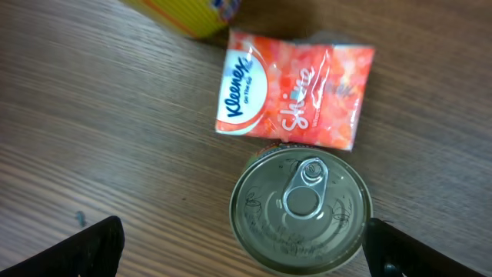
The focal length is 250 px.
Would the red packet near (x=290, y=96) need to move right or left in this photo to end up aligned with the gripper? -> left
If the gripper's fingertips can go 7.7 cm, is the tin can near (x=301, y=206) too far away to reach in a straight line? -> no
Image-space vertical direction needed to move the red packet near (x=290, y=96) onto the tin can near (x=301, y=206): up or down? -> down
